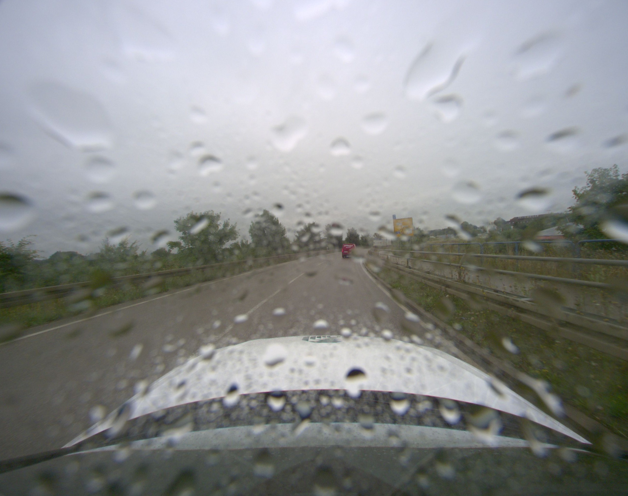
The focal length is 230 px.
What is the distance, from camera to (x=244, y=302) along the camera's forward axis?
656 centimetres

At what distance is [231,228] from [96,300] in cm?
1393

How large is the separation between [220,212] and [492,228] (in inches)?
1773

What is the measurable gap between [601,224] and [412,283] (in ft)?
33.3

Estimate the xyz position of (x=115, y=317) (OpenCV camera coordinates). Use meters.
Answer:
(-4.59, 1.59, 5.32)

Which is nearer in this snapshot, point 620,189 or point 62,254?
point 62,254

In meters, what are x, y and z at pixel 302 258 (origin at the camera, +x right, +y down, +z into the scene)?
(-2.16, 1.57, 31.67)

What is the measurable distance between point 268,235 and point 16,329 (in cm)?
2682

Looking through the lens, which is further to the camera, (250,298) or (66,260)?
(66,260)

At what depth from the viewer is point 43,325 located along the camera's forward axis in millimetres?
4839

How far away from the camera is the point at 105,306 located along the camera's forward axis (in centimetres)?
641

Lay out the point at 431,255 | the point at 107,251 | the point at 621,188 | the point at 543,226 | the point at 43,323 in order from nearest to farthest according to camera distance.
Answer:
1. the point at 43,323
2. the point at 621,188
3. the point at 107,251
4. the point at 431,255
5. the point at 543,226

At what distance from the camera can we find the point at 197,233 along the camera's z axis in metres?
17.3

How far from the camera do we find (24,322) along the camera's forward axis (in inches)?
192

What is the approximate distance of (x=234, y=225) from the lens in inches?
783

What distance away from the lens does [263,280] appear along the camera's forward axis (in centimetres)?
1115

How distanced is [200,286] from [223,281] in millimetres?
1521

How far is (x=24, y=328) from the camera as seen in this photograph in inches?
185

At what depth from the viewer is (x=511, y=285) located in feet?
11.7

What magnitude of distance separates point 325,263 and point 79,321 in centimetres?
1760

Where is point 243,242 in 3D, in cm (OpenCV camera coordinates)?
(-950, -53, 2961)

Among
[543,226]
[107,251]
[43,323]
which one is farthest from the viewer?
[543,226]

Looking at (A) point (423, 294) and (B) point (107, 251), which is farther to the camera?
(B) point (107, 251)
